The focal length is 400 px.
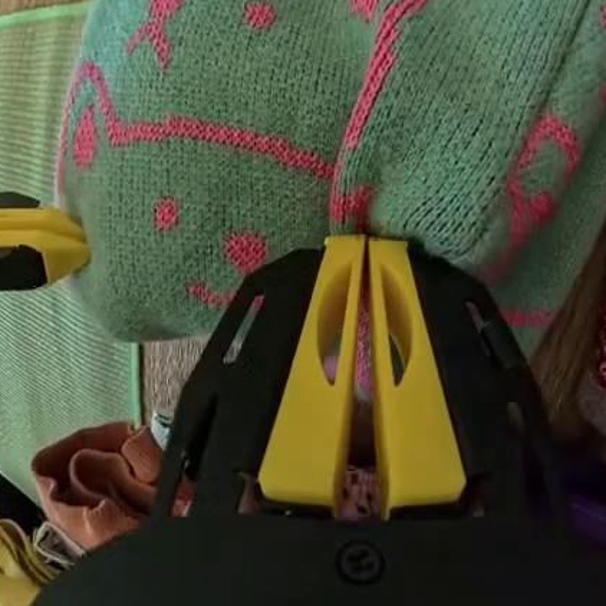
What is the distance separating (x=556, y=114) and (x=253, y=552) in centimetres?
12.3

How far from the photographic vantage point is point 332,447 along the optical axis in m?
0.069

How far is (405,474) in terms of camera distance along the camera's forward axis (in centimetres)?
6.5

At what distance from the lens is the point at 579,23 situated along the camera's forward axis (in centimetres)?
7.8

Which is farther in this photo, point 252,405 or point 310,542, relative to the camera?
point 252,405

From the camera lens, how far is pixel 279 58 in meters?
0.106

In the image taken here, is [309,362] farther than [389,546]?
Yes

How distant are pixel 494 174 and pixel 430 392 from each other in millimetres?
62

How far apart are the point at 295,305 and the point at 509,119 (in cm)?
7.5

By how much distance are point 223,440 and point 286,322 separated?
0.030 metres

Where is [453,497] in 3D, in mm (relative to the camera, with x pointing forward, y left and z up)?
(61, -24, -33)

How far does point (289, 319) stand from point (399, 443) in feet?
0.120

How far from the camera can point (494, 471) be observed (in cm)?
6.1

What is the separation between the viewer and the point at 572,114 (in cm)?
9.0

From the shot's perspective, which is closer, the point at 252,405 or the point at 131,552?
the point at 131,552

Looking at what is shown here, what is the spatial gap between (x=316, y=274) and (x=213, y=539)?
66mm

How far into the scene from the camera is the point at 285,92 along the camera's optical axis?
0.361ft

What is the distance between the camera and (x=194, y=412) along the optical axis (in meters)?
0.077

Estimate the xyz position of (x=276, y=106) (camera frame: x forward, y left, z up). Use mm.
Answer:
(112, 9, 58)

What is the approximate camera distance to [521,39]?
8.4 cm

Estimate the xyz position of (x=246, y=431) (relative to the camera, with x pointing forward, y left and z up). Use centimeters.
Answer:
(7.2, 1.1, -2.3)
